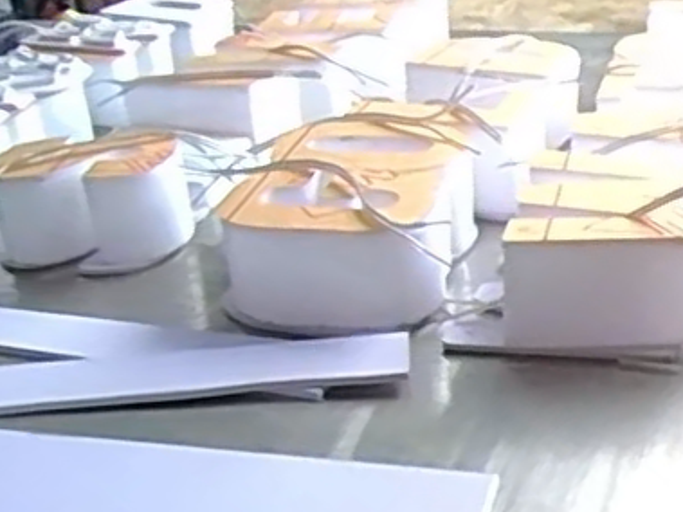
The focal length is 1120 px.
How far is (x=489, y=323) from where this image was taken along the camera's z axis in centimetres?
40.9

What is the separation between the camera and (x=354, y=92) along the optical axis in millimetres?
601

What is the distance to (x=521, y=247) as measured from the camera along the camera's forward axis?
379 mm

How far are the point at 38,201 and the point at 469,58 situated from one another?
22.6 centimetres

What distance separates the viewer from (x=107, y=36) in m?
0.661

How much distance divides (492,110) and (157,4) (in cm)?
29.5

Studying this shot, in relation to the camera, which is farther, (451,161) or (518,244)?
(451,161)

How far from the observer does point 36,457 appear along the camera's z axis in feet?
1.263

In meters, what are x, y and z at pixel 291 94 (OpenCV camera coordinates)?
(-0.026, -0.083, 0.581)

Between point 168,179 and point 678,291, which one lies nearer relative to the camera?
point 678,291

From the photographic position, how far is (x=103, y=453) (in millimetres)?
378

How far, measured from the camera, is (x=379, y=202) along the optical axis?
42.4 centimetres

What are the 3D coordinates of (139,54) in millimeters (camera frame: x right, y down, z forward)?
(-117, -116, 653)

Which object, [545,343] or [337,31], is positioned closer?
[545,343]

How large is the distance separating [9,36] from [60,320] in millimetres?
291

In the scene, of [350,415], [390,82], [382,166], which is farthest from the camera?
[390,82]

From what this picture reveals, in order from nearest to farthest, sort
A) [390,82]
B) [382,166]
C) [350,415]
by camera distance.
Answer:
[350,415], [382,166], [390,82]

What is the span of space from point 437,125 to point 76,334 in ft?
0.570

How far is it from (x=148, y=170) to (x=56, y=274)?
0.064 m

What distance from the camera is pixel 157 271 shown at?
1.612 feet

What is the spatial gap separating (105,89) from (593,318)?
299 millimetres

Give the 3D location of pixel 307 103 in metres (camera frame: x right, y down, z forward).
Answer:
(-0.018, -0.080, 0.590)

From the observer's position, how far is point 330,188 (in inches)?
17.44
